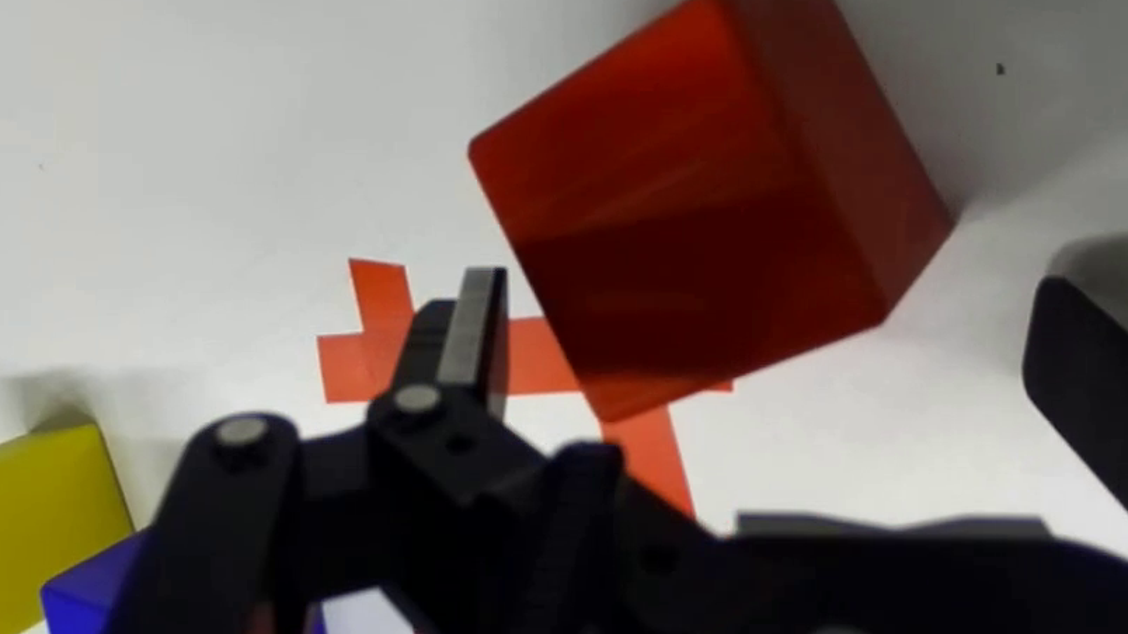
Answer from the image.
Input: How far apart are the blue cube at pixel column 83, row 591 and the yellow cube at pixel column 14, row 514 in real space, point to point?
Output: Close to 2.3 inches.
